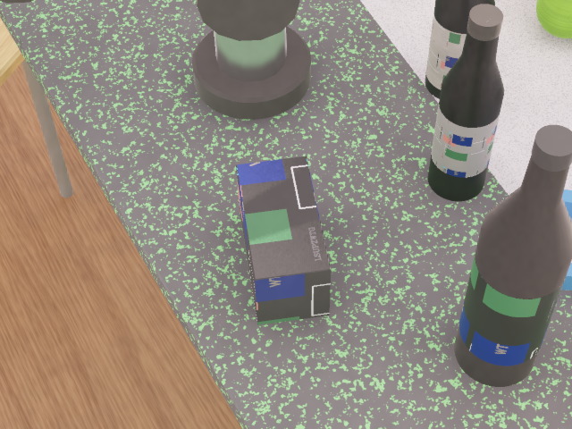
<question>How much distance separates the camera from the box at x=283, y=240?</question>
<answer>The distance from the camera to the box at x=283, y=240 is 0.969 metres.</answer>
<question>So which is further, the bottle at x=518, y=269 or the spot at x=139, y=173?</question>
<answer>Of the bottle at x=518, y=269 and the spot at x=139, y=173, the more distant from the viewpoint is the spot at x=139, y=173.</answer>
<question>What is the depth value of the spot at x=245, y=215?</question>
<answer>Relative to the camera, the spot at x=245, y=215 sits at a depth of 0.987 metres.</answer>
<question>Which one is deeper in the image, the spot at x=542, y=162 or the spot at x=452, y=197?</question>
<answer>Comparing the spot at x=452, y=197 with the spot at x=542, y=162, the object at greater depth is the spot at x=452, y=197.</answer>
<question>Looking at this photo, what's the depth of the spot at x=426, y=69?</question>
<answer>The spot at x=426, y=69 lies at roughly 1.181 metres from the camera.</answer>
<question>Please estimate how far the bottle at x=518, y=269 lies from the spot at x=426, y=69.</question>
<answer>The distance from the bottle at x=518, y=269 to the spot at x=426, y=69 is 0.421 metres.</answer>
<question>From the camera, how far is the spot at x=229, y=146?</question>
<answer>The spot at x=229, y=146 is at a depth of 1.145 metres.</answer>
